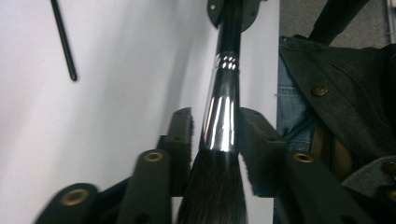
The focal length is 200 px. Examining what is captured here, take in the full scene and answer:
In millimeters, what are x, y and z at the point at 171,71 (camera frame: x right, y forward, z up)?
(-26, 193, 39)

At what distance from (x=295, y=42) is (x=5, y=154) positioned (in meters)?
0.361

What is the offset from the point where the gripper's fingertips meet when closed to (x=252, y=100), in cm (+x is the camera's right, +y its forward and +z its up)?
(4.1, 7.5, 1.8)

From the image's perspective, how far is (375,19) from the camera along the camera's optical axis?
0.786 meters

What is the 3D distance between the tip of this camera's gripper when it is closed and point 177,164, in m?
0.046

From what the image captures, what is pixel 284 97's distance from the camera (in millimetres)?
282

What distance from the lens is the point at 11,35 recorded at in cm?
19.4

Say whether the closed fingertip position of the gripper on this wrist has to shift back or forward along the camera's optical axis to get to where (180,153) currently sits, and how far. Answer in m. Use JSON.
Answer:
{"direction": "back", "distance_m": 0.041}

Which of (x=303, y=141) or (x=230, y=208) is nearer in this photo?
(x=230, y=208)

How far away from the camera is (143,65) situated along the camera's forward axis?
0.193 metres

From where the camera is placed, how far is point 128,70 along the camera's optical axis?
0.191 meters

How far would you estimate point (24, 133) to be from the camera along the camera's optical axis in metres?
0.172

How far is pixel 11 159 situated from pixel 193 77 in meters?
0.168

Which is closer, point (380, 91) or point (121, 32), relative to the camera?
point (121, 32)

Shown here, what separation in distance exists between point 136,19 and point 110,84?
0.241 ft

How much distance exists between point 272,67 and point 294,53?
0.401 feet

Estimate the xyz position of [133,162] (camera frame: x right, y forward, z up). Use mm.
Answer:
(-54, 171, -42)

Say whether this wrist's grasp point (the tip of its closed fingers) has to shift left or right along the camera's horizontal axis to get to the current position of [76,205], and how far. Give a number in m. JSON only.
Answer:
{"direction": "left", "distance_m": 0.042}

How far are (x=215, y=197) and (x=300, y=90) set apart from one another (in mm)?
255

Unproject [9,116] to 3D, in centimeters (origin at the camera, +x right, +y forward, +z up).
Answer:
(-16.3, 17.4, -0.4)

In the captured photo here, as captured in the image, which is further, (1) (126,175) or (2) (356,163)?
(2) (356,163)

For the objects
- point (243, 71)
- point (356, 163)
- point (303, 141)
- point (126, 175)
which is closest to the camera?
point (126, 175)

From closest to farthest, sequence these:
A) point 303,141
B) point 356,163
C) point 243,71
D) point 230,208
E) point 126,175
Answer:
point 230,208
point 126,175
point 243,71
point 356,163
point 303,141

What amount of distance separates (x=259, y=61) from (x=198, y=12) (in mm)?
82

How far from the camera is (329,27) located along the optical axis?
421mm

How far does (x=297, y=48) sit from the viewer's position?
0.968 ft

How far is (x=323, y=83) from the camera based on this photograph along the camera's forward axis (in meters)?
0.272
